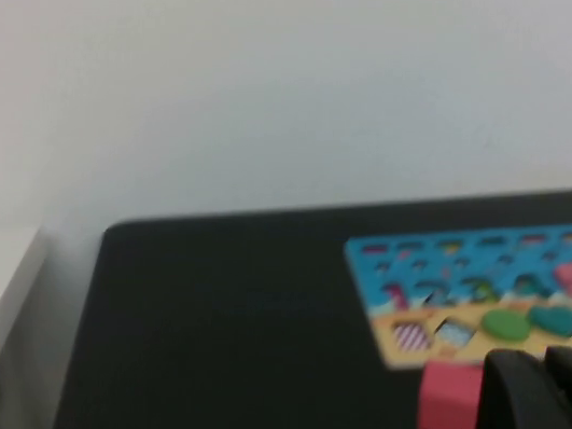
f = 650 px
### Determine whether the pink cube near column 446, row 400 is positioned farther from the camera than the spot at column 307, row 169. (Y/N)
N.

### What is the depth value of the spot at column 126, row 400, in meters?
0.466 m.

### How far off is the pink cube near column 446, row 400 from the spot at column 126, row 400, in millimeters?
221 mm.

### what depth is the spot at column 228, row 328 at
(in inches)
21.3 in.

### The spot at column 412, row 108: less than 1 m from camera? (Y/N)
Y.

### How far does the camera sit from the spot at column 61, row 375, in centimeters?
78.8 cm.

